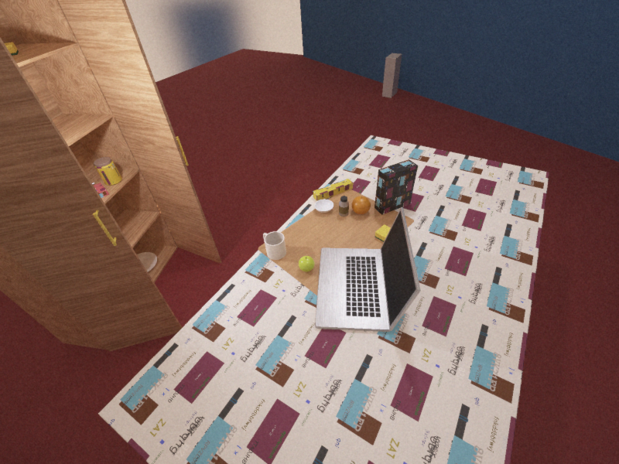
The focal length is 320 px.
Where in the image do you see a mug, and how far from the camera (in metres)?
(275, 250), 1.205 metres

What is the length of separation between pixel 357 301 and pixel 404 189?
1.882 feet

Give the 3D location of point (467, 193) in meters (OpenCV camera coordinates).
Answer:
(0.744, -0.180, 1.483)

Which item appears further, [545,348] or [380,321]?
[545,348]

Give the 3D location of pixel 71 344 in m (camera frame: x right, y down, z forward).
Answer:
(-1.289, 0.610, 1.709)

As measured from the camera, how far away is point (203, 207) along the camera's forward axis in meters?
2.541

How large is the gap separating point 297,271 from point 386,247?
0.343 metres

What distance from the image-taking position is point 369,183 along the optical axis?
5.212 ft

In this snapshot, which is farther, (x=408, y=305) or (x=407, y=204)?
(x=407, y=204)

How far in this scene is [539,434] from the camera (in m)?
1.289

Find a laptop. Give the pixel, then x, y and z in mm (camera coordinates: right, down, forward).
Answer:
(367, 284), at (207, 185, 1116)

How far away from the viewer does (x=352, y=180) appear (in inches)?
63.68

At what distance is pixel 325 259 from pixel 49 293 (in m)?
1.178

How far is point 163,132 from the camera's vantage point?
4.870ft

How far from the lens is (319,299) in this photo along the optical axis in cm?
107.9

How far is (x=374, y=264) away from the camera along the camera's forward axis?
1182 mm

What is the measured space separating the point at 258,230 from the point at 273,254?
1.112 m

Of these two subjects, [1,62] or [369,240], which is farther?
[369,240]

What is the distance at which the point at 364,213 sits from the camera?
139.5cm

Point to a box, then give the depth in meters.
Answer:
(333,189), 1.504 meters
